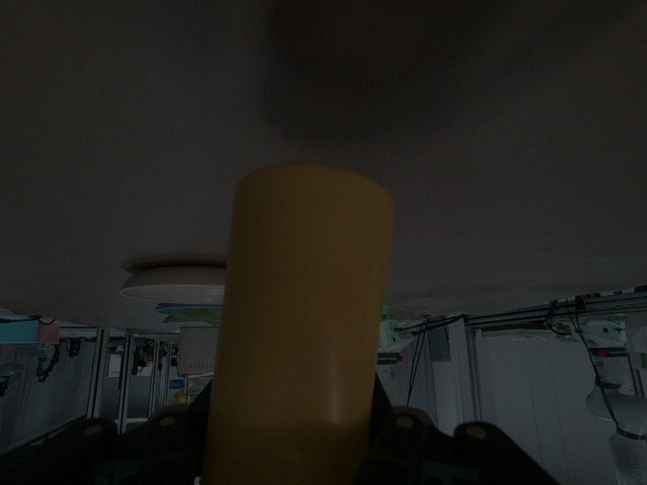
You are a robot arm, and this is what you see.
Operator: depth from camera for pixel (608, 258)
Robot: 45.7 cm
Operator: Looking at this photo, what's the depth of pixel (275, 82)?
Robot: 14.4 cm
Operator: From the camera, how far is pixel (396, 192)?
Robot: 25.1 cm
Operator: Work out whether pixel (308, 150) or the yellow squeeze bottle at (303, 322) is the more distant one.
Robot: Pixel (308, 150)
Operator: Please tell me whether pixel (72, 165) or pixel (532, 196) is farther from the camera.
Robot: Pixel (532, 196)
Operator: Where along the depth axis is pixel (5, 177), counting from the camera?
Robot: 21.6 cm
